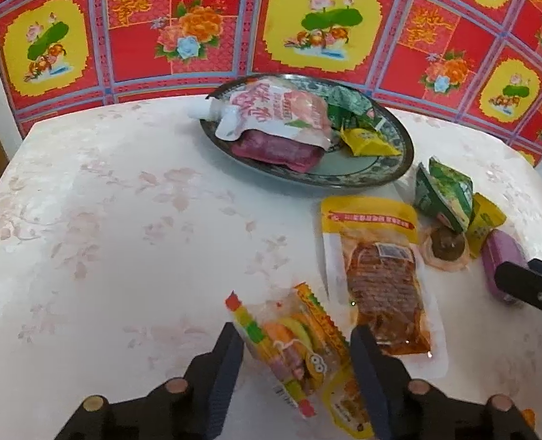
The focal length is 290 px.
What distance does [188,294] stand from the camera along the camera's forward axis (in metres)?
0.14

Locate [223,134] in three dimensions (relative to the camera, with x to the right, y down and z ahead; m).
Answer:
(-0.031, -0.056, 0.181)

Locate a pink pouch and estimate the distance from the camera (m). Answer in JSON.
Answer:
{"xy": [273, 111], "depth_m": 0.185}

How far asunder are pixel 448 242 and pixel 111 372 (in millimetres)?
208

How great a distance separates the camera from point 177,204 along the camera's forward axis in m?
0.17

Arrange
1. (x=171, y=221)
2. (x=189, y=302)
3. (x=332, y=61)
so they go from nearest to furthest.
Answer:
(x=189, y=302) < (x=171, y=221) < (x=332, y=61)

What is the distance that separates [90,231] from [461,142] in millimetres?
369

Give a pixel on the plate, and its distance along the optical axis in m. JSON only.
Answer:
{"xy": [367, 170], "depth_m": 0.206}

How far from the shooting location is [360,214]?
0.17 metres

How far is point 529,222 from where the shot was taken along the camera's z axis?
0.685 feet

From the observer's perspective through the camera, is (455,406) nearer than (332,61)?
Yes

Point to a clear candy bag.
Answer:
[292, 349]

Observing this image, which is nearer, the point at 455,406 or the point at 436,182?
the point at 455,406

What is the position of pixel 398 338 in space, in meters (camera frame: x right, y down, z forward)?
(0.065, 0.060, 0.128)

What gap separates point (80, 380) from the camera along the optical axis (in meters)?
0.10

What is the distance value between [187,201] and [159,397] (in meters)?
0.13

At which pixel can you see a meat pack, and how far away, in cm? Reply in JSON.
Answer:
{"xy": [376, 274], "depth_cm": 14.7}

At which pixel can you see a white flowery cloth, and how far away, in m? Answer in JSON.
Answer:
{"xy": [94, 227], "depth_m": 0.157}

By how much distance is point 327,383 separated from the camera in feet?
0.32

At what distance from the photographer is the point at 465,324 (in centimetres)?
14.0

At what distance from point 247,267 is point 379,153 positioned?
14.2cm

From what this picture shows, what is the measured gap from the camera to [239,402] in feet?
0.35
